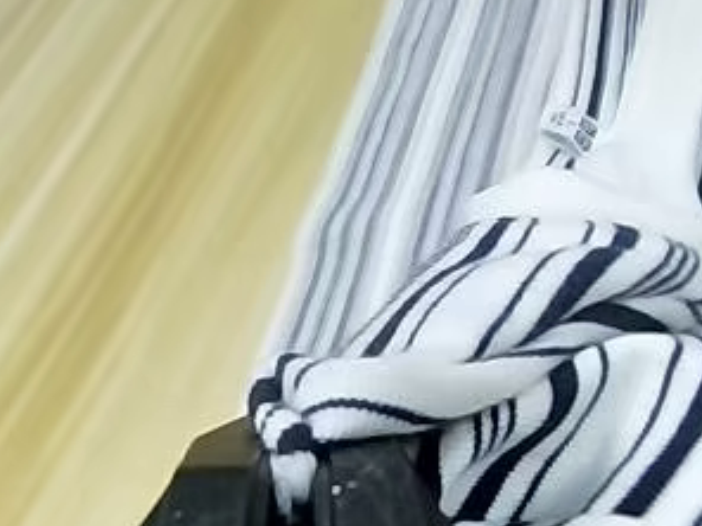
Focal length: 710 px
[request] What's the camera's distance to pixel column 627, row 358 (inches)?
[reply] 4.3 in
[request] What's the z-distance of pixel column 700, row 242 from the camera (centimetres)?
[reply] 18.0 cm
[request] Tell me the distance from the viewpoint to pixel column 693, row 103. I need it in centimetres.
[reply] 21.5 cm
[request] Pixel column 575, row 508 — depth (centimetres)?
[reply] 9.7 cm
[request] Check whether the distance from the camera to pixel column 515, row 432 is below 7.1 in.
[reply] Yes
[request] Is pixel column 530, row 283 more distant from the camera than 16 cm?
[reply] No
